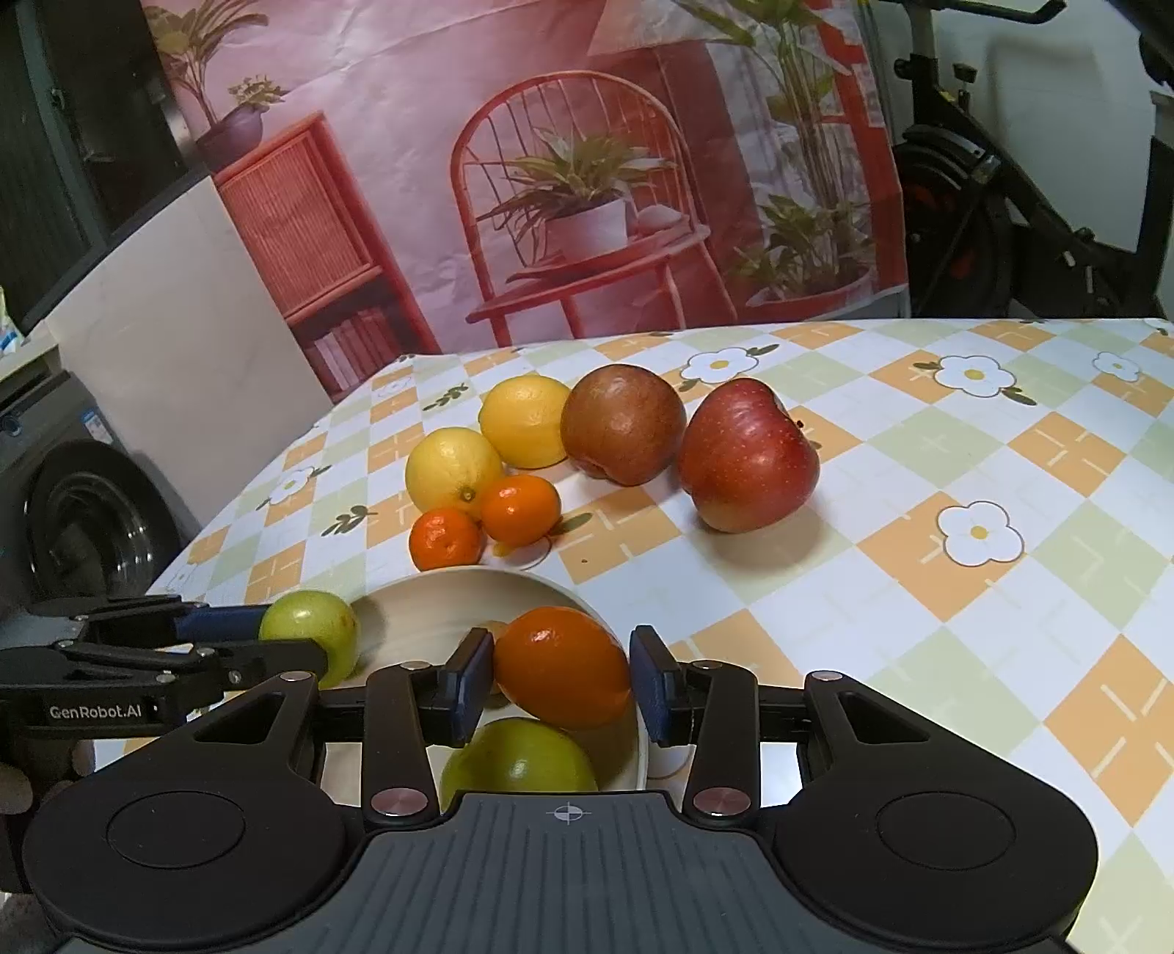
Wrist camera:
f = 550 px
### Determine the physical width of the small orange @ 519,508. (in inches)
Approximately 1.6in.

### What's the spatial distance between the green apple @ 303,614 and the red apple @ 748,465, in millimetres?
Approximately 189mm.

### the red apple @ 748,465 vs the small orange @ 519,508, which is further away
The small orange.

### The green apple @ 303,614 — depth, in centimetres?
Approximately 20.7cm.

